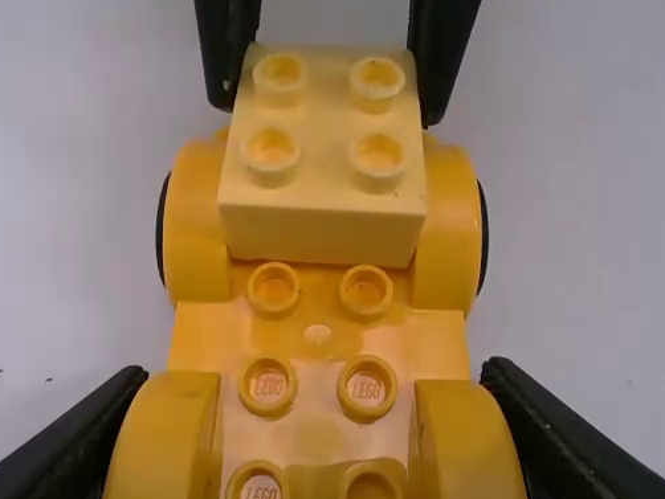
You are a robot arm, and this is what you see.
Q1. Fingertips to the hollow yellow plastic block at (322, 185), what's the distance?
A1. about 40 millimetres

